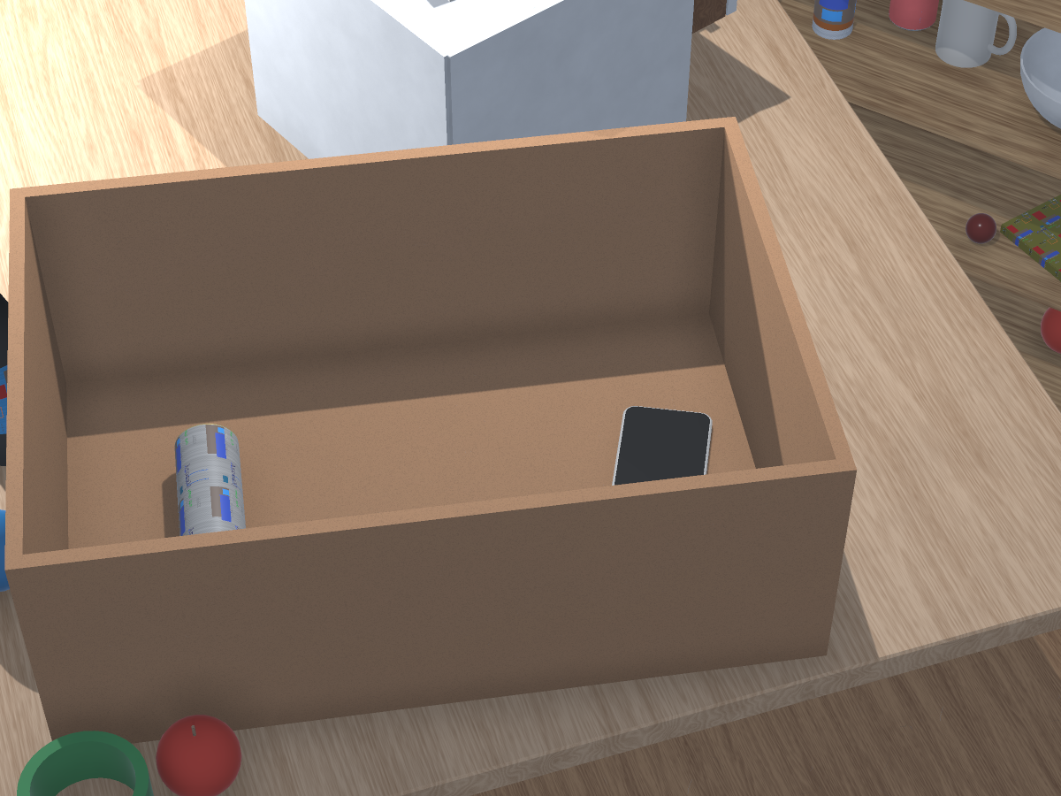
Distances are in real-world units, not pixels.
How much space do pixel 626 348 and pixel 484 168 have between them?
0.234 m

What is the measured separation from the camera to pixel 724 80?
2.216 meters

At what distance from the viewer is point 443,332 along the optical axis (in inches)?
76.56

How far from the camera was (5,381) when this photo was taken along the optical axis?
178.8 centimetres

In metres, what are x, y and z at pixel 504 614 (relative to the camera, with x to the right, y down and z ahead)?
(-0.019, 0.160, 1.618)

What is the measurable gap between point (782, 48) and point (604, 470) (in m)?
0.616

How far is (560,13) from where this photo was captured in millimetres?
1884

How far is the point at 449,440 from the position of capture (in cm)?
187.2

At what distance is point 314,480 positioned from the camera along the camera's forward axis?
1841 mm

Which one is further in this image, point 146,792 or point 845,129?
point 845,129

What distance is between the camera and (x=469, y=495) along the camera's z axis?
1830mm

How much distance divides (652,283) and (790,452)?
0.288 m

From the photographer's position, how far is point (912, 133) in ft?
10.641

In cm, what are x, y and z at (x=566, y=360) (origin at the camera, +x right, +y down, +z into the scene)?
(3.2, -3.3, 193.9)

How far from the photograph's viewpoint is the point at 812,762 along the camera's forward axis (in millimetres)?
2751

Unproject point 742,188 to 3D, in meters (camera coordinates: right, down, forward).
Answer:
(0.172, -0.170, 1.780)

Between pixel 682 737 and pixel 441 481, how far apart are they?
103.9cm

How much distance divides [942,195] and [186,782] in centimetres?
186.2

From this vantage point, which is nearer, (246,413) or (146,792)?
(146,792)

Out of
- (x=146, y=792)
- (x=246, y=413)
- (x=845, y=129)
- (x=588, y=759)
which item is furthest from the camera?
(x=845, y=129)

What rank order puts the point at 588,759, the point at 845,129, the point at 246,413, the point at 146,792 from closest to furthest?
the point at 146,792 < the point at 588,759 < the point at 246,413 < the point at 845,129

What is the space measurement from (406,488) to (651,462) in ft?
0.681
